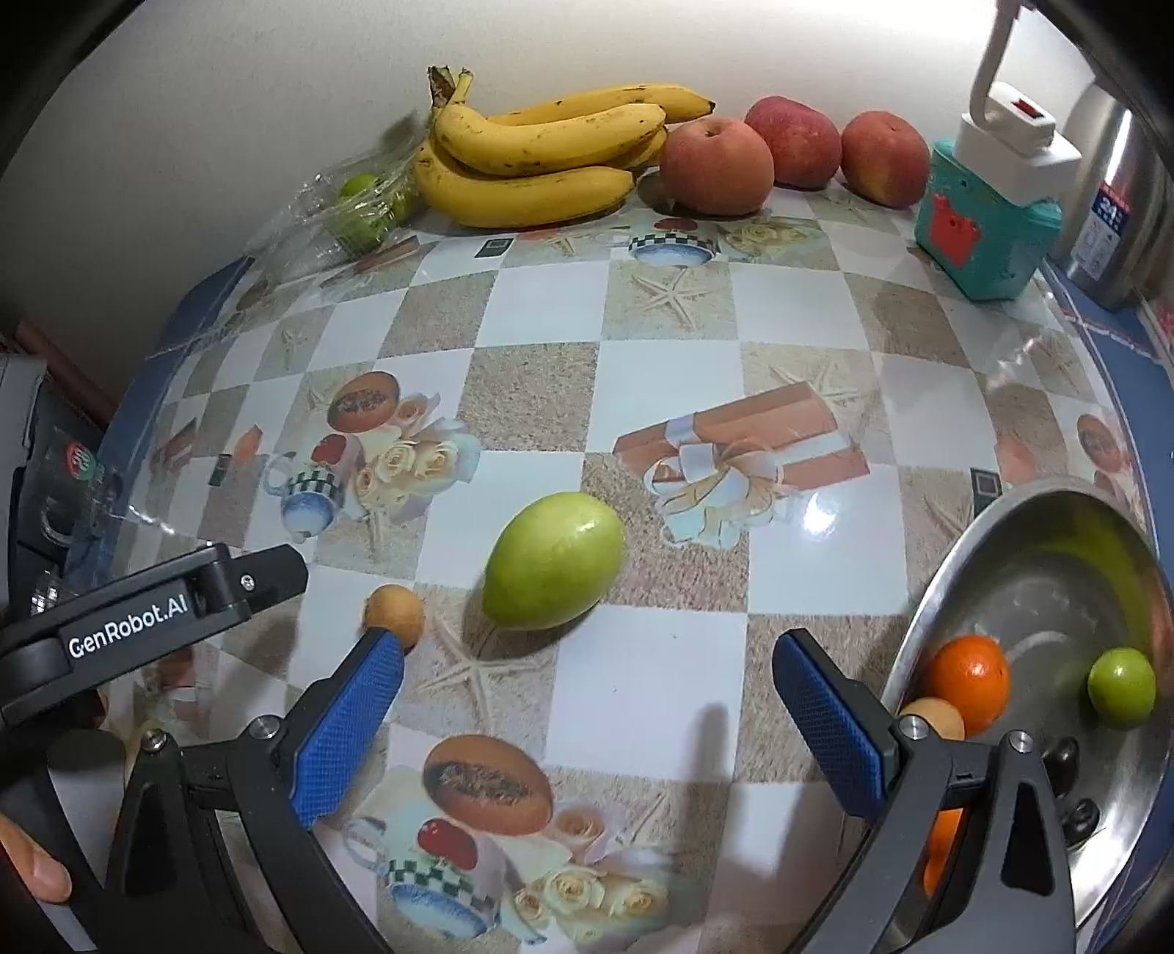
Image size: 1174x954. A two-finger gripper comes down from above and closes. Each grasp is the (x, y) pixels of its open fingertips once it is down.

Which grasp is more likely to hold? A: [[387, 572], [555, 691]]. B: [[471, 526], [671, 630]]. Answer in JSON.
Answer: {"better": "B", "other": "slips"}

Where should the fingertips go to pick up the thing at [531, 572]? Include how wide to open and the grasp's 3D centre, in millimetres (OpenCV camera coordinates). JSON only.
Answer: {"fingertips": [[489, 510], [654, 644]], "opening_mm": 82, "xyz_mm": [-7, 25, 160]}

